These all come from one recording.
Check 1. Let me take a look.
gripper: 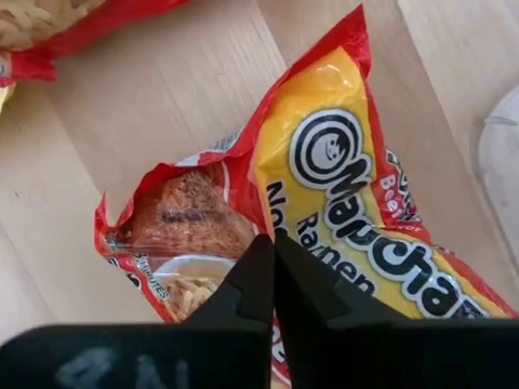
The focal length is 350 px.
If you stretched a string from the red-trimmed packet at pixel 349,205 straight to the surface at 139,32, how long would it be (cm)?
Roughly 10.5 centimeters
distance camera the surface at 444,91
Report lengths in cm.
Roughly 14.3 centimeters
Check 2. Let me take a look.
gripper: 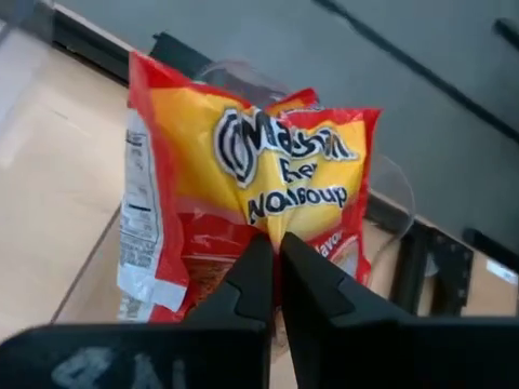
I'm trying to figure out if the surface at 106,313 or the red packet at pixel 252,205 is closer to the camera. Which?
The red packet at pixel 252,205
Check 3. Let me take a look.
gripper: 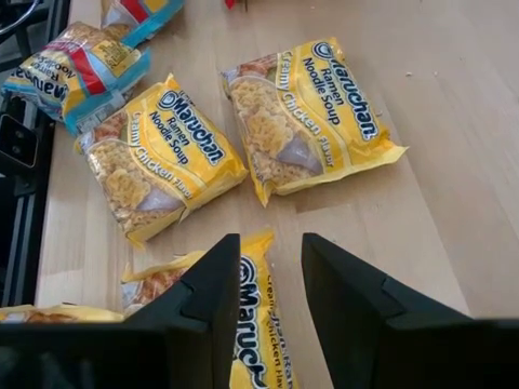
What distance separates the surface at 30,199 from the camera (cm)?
Roughly 32.8 centimeters
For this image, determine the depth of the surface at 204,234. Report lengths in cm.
Roughly 29.0 centimeters
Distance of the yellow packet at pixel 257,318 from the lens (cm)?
Roughly 22.1 centimeters
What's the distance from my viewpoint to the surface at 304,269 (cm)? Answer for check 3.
Roughly 10.5 centimeters
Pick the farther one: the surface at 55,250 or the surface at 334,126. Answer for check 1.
The surface at 55,250
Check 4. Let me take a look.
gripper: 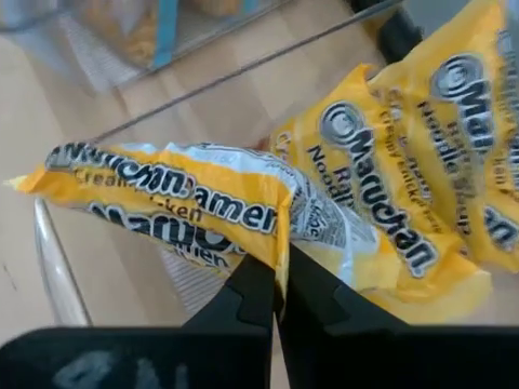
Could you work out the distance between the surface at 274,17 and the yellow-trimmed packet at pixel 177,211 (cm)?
Roughly 23.2 centimeters
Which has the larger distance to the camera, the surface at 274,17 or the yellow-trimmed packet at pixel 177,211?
The surface at 274,17
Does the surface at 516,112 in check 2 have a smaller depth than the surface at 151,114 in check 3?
No
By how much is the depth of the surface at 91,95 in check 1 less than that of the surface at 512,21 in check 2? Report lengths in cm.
215.2 centimeters
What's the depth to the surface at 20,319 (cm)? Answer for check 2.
Roughly 22.3 centimeters
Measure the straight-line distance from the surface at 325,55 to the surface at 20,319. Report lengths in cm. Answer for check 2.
Roughly 156.7 centimeters
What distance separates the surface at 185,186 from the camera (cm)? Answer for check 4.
Roughly 10.2 centimeters
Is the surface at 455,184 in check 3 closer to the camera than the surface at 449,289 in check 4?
No
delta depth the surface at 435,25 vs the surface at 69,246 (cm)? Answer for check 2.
Roughly 171.0 centimeters
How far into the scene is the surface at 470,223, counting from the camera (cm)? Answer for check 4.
Roughly 16.7 centimeters
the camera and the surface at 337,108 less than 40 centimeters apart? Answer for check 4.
Yes
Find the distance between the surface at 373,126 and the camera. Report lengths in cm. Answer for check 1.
Roughly 11.1 centimeters
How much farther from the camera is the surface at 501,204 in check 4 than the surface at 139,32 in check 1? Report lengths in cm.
2.7 centimeters
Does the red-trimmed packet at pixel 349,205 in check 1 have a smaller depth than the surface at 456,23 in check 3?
Yes
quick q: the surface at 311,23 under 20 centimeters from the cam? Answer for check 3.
No
